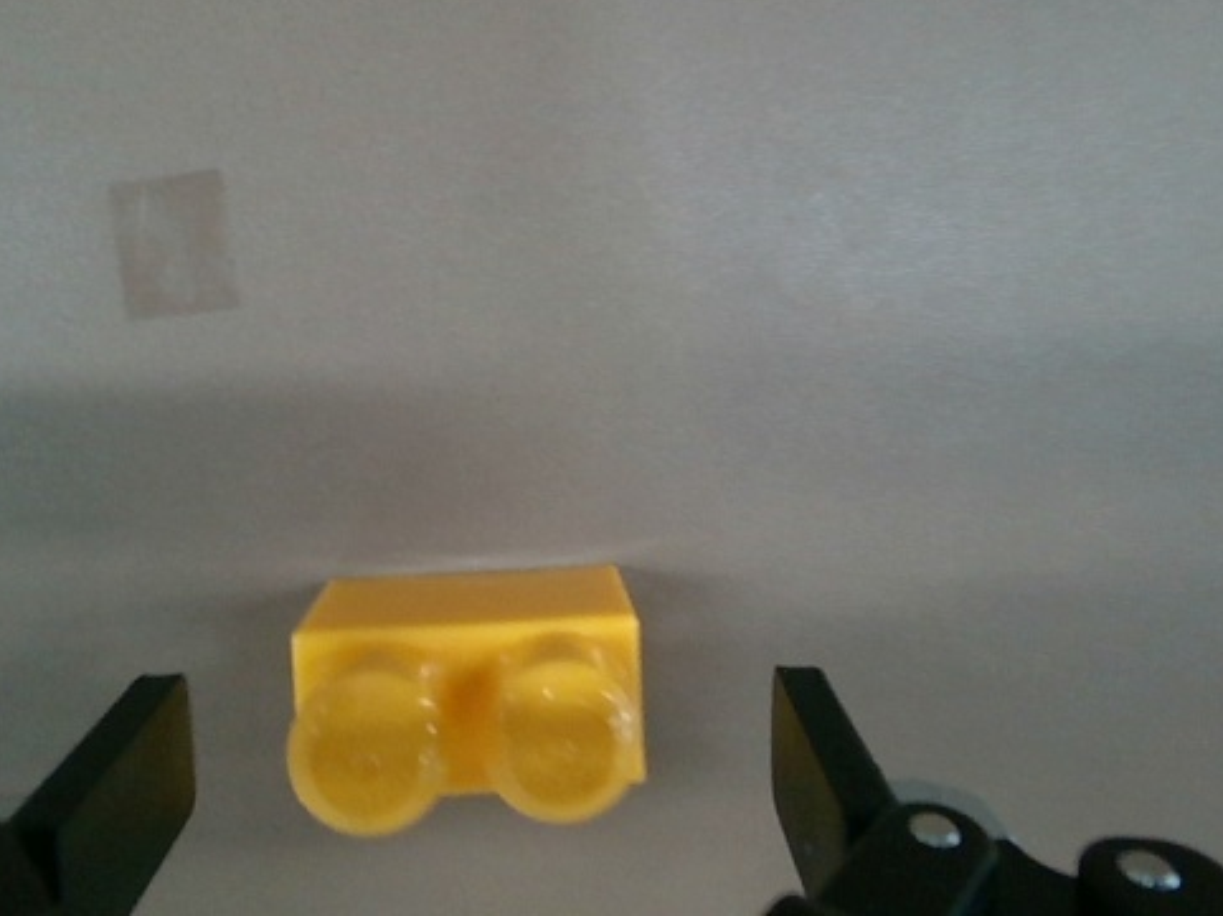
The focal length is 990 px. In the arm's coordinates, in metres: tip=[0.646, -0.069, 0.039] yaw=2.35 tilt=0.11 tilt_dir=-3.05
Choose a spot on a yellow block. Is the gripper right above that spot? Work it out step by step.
Yellow block: pixel (447, 681)
Going straight down, the gripper lands at: (486, 675)
Gap right in the image ≈ -0.007 m
Gap up in the image ≈ -0.003 m
Image right, in the arm's axes = (cos(yaw), sin(yaw)) = (cos(2.35), sin(2.35)) = (-0.703, 0.711)
Image up, in the arm's axes = (-sin(yaw), cos(yaw)) = (-0.711, -0.703)
Move = gap right × image right + gap up × image up = -0.007 × (-0.703, 0.711) + (-0.003) × (-0.711, -0.703) = (0.007, -0.003) m
Goal = tip + move = (0.646, -0.069) + (0.007, -0.003) = (0.653, -0.072) m
Distance to move = √(0.007² + (-0.003)²) = 0.008 m
Lined up (within 0.02 m)? 0.008 < 0.02, so yes
